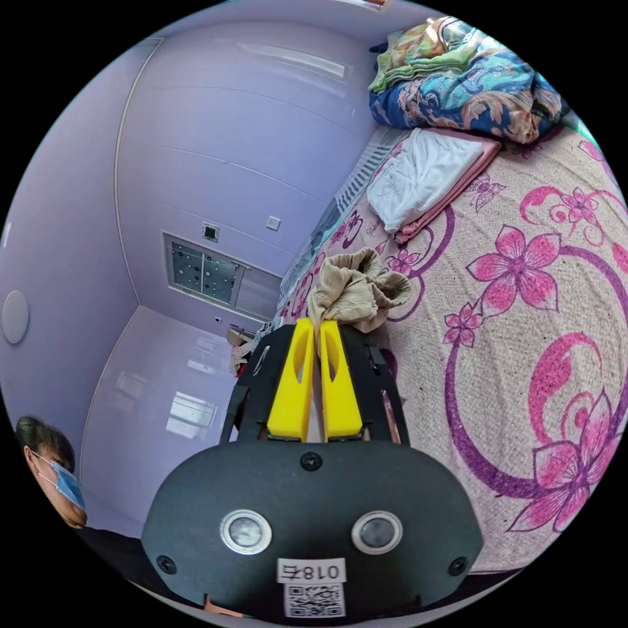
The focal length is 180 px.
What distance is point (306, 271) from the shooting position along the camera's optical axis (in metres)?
0.997

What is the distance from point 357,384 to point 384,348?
9.02 inches

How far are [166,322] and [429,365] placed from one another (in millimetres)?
3094

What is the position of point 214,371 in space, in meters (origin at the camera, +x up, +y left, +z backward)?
(-0.701, 1.407, -2.269)

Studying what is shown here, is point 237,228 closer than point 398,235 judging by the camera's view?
No

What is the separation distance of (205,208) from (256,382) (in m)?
1.654

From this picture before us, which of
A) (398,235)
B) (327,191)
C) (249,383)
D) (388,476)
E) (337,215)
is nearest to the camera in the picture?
(388,476)

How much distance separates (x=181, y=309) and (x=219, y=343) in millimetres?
741

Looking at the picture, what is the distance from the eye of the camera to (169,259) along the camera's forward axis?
1.510 meters

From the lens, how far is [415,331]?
0.236 meters

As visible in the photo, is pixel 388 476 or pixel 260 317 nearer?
pixel 388 476

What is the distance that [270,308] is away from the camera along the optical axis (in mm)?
2072

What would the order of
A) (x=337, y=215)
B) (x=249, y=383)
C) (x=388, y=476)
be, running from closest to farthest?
(x=388, y=476) → (x=249, y=383) → (x=337, y=215)

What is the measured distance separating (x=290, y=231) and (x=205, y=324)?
1.862 metres

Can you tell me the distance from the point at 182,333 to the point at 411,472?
2968 mm

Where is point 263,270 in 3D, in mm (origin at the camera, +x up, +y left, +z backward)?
(471, 493, -1645)

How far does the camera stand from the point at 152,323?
6.780 feet

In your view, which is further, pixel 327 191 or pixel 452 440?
pixel 327 191

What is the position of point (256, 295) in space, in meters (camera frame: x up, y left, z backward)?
(0.277, 0.641, -1.922)

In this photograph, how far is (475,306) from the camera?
0.160m

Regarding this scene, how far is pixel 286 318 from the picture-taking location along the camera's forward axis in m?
1.002

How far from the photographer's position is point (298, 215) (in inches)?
48.48

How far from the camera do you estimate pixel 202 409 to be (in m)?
1.933
